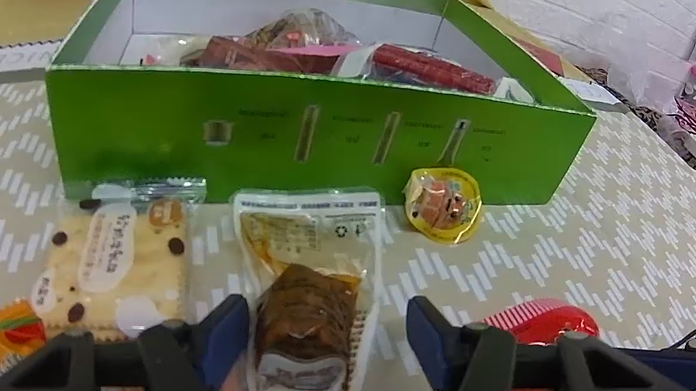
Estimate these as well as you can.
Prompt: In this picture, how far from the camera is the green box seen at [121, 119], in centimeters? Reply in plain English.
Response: From the lens, the green box seen at [121, 119] is about 16.3 centimeters away.

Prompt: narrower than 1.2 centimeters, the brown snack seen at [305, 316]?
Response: Nope

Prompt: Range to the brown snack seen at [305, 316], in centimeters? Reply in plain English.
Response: The z-distance from the camera to the brown snack seen at [305, 316] is 13.1 centimeters.

